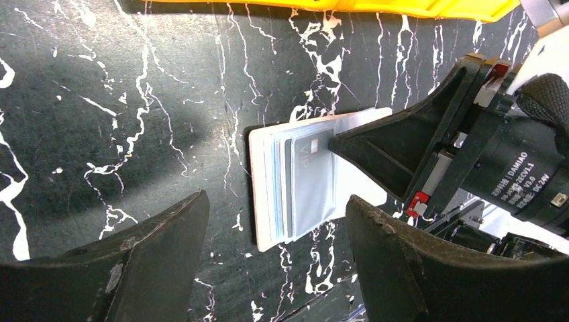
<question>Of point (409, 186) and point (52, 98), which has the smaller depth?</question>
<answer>Point (52, 98).</answer>
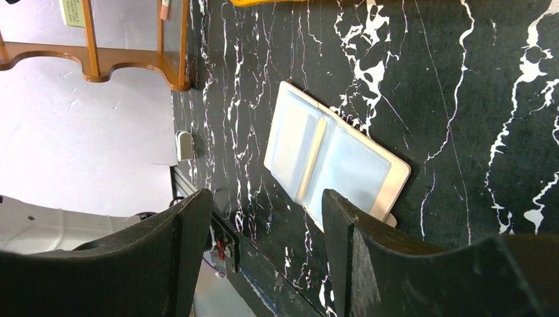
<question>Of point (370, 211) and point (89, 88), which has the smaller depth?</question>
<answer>Point (370, 211).</answer>
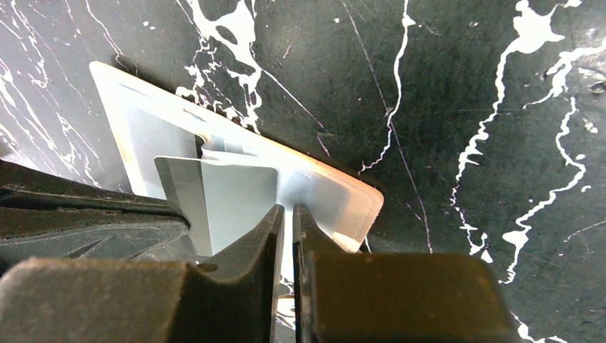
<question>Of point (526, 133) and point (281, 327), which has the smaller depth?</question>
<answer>Point (526, 133).</answer>
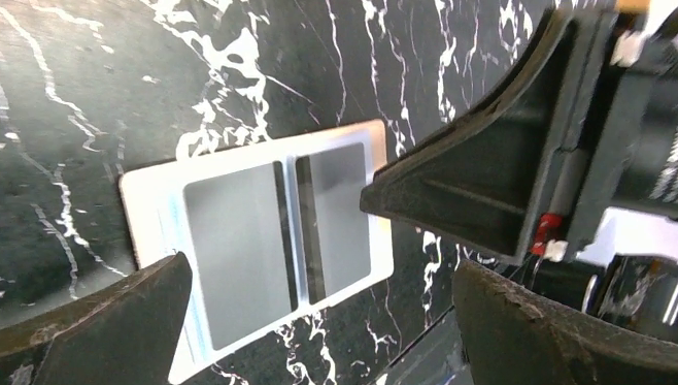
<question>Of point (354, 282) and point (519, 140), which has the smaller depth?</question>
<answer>Point (519, 140).</answer>
